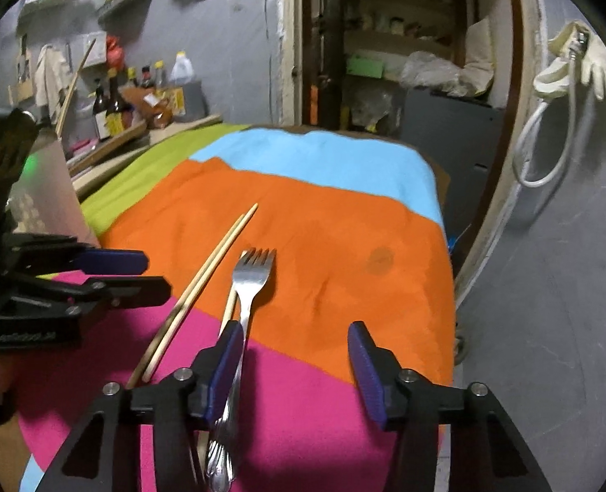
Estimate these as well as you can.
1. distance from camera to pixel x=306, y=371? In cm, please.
12.3 centimeters, roughly.
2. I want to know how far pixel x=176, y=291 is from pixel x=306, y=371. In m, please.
Close to 0.111 meters.
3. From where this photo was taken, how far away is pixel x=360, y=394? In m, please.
I'd estimate 0.113 meters.
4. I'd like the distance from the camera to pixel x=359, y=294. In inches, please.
I'd estimate 6.6 inches.
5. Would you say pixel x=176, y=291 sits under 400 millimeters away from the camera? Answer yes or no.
Yes.
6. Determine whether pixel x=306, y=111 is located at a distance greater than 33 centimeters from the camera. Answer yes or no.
Yes.
